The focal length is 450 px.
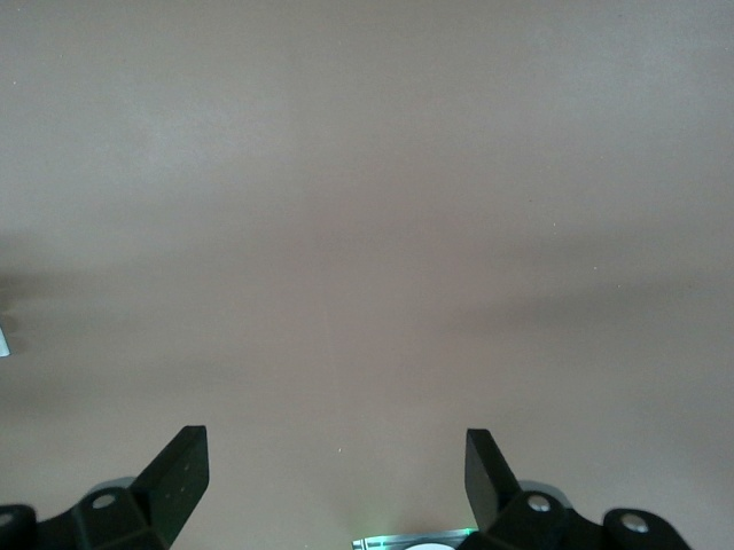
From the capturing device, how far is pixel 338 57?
512 millimetres

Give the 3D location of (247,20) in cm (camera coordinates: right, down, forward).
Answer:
(-14.1, -29.5, 50.5)

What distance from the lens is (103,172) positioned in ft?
1.81

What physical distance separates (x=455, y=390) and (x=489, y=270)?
0.567 feet

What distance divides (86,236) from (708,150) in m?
0.78

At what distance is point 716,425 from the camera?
61.4 centimetres

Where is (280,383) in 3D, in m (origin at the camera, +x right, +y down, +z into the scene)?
(-0.124, 0.148, 0.616)

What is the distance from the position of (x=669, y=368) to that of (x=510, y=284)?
252mm

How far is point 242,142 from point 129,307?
0.27 meters

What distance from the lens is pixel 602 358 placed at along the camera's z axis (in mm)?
595

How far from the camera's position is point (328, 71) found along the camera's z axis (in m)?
0.52

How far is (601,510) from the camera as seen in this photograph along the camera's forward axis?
0.65 m

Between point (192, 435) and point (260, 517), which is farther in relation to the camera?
point (260, 517)

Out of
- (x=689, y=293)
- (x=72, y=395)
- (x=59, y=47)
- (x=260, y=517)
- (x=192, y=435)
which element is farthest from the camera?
(x=260, y=517)

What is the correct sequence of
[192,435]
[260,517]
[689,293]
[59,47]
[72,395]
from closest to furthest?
1. [192,435]
2. [59,47]
3. [689,293]
4. [72,395]
5. [260,517]

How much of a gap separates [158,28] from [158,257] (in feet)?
0.90

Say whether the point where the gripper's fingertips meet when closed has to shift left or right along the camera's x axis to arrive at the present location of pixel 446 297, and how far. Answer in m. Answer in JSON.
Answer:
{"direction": "right", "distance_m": 0.111}

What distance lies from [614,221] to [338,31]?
40.4cm

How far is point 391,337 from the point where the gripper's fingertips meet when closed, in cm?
43.4

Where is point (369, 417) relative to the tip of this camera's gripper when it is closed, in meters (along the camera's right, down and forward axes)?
(0.011, 0.139, 0.461)

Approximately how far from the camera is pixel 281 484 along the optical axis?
0.66 metres

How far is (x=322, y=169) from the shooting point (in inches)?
21.37

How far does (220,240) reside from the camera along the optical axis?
0.57 meters

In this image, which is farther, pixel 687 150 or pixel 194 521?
pixel 194 521

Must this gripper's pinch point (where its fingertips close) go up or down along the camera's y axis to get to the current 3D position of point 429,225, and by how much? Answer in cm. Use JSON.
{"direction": "up", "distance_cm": 12.5}

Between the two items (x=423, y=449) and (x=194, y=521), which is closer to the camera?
(x=423, y=449)

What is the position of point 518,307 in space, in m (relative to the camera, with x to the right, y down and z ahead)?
(0.195, 0.040, 0.581)
